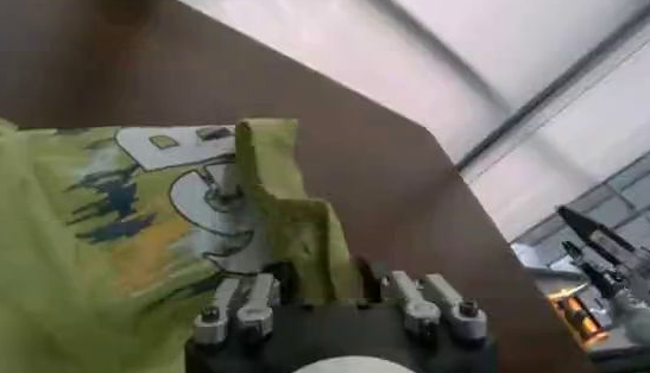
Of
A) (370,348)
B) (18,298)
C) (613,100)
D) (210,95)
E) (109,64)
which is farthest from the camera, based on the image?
(613,100)

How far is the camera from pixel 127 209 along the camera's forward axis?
24.6 centimetres

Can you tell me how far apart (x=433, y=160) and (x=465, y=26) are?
398 millimetres

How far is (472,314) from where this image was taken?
0.134 meters

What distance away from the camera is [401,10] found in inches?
32.79

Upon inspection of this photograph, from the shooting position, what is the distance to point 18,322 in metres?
0.179

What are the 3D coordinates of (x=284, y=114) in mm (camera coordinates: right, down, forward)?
(-50, -88, 475)

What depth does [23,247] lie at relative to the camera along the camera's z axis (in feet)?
0.639

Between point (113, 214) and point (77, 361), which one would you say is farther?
point (113, 214)

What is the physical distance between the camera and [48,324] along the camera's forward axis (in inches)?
7.27

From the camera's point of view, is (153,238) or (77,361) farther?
(153,238)

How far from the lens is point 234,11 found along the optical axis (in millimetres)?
738

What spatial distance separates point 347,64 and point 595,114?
0.770 meters

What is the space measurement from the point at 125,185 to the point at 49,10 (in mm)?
204

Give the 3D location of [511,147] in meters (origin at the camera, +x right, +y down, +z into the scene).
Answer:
(0.556, -0.116, 1.188)

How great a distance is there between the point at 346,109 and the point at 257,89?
0.180 metres

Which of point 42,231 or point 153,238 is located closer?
point 42,231

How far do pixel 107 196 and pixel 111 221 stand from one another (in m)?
0.018

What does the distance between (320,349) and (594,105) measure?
127.9 cm

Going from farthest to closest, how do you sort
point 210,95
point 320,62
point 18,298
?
point 320,62
point 210,95
point 18,298

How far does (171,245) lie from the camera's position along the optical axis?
24.6cm

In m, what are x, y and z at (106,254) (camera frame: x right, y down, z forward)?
(-0.126, 0.039, 0.222)

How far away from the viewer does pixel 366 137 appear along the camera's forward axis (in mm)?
593
